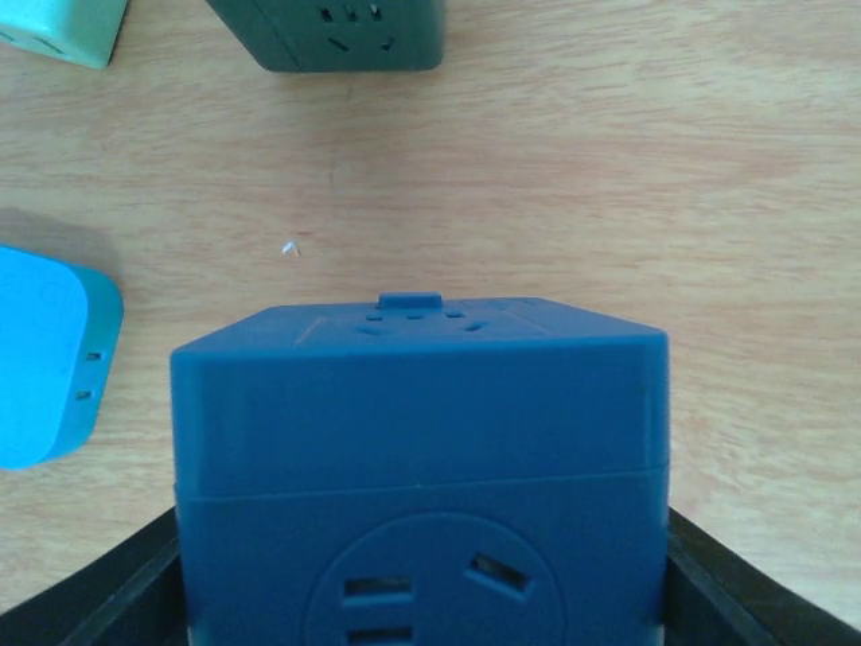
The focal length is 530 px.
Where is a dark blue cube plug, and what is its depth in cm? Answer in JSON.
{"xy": [417, 458], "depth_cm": 6.1}
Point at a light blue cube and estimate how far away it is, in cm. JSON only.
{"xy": [41, 357], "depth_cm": 15.8}
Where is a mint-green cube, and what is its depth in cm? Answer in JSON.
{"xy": [54, 27], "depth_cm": 15.2}
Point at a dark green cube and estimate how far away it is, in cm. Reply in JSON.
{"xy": [337, 30], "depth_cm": 13.7}
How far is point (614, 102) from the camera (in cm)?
15.7
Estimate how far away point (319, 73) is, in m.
0.167
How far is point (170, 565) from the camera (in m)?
0.063
